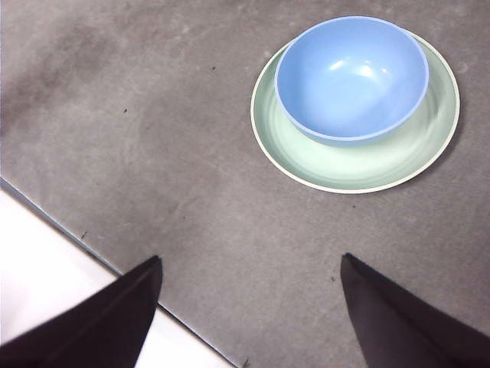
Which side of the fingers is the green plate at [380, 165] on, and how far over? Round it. right: 13 centimeters
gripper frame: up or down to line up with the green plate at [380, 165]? down
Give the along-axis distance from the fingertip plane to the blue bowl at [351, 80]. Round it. 30 centimeters
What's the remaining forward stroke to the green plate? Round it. 22 centimeters
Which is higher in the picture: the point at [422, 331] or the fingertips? the fingertips
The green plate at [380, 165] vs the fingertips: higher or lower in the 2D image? higher
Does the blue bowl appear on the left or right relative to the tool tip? right
